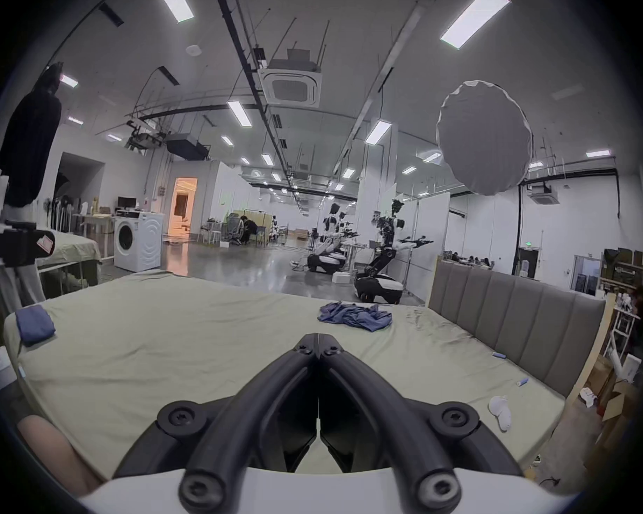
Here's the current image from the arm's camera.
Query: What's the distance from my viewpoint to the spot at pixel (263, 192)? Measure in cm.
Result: 782 centimetres
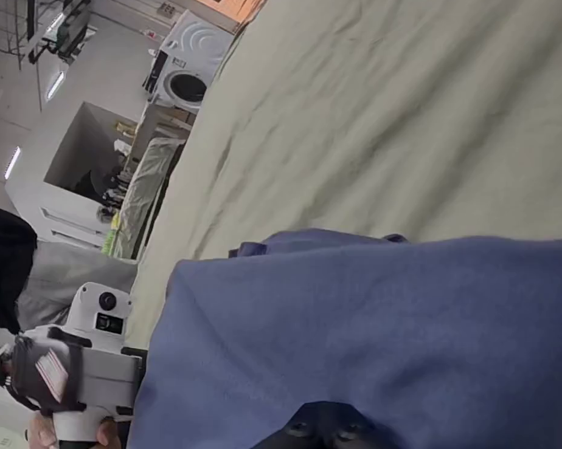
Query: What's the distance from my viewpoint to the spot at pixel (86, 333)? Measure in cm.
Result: 23 centimetres
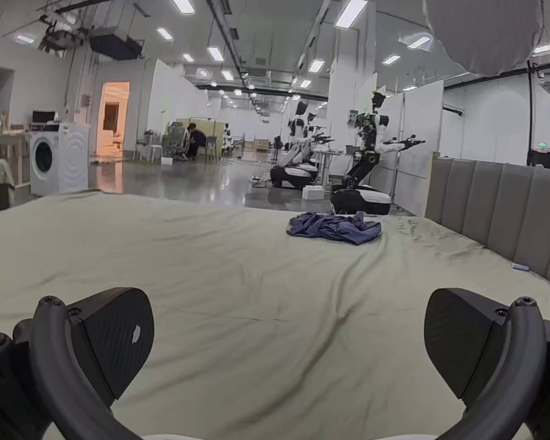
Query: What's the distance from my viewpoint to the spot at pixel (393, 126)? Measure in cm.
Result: 347 centimetres
